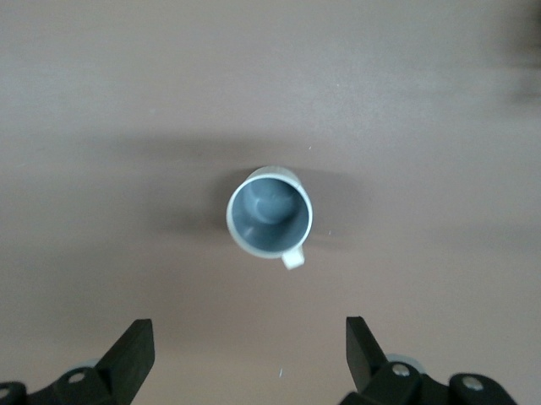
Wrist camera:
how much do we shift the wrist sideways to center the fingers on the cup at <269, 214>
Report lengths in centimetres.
Right by 0.9 centimeters.

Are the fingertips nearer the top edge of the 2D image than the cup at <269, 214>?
No.

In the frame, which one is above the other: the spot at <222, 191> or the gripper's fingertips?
The spot at <222, 191>.

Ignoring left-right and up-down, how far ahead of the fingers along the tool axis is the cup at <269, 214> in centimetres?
24.4 centimeters.

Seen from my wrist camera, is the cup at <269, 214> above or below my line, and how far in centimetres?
Up by 1.8 centimeters.

